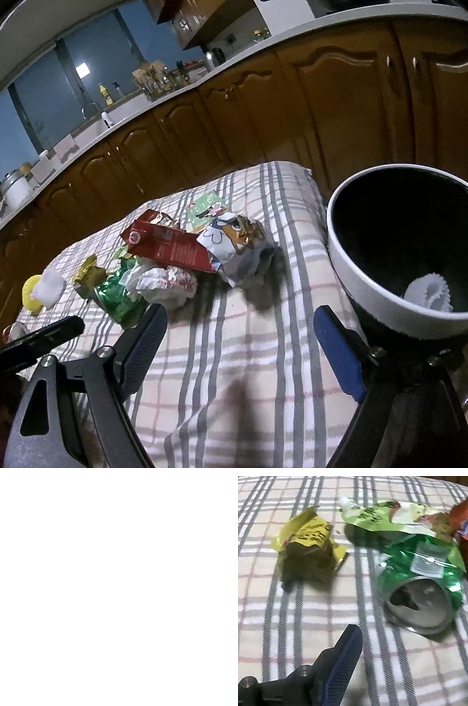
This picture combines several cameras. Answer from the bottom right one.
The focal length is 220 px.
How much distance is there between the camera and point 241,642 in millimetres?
163

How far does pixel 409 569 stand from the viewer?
168mm

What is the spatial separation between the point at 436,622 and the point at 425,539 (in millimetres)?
78

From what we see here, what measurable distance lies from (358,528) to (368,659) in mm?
153

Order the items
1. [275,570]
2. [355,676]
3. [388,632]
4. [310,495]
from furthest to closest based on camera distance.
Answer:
[310,495] → [275,570] → [388,632] → [355,676]

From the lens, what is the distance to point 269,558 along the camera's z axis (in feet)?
0.704

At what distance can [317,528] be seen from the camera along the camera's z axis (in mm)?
182

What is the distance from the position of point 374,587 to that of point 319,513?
128 millimetres

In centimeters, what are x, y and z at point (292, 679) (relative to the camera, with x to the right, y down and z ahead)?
(-2.6, 3.5, 8.0)

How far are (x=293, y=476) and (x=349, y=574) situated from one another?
21.9cm

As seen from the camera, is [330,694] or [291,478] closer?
[330,694]

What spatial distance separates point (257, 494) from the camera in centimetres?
28.0

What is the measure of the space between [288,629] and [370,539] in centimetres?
13.3

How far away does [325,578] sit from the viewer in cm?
19.7

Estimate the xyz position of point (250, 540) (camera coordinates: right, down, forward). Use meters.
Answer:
(-0.123, -0.053, 0.228)

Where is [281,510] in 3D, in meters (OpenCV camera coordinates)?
(-0.099, -0.099, 0.262)

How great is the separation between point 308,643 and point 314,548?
7.4 centimetres

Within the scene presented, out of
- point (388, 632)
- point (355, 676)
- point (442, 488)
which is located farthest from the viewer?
point (442, 488)

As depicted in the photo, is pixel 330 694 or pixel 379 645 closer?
pixel 330 694

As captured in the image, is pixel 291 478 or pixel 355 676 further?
pixel 291 478

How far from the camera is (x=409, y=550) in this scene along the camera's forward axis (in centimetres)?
18.9

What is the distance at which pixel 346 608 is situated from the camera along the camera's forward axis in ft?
0.619

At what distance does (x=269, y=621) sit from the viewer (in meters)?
0.177
